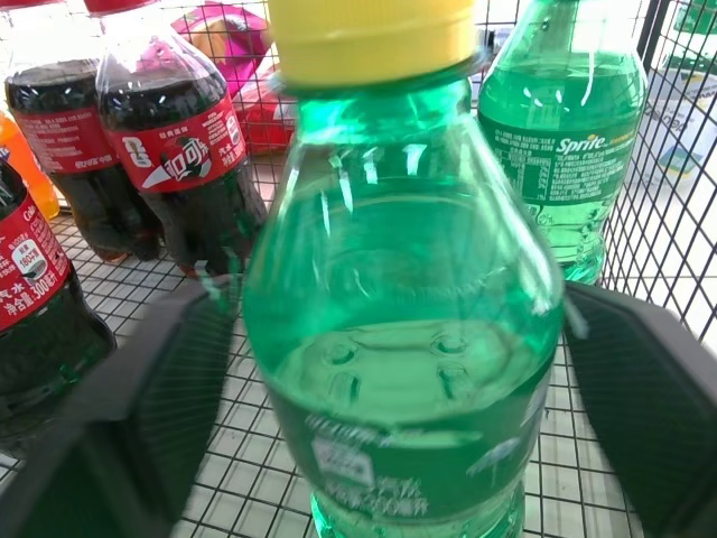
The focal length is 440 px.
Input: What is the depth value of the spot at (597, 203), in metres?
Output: 0.183 metres
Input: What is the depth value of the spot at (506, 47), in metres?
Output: 0.173 metres
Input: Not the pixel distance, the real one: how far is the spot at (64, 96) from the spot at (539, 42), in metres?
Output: 0.227 metres
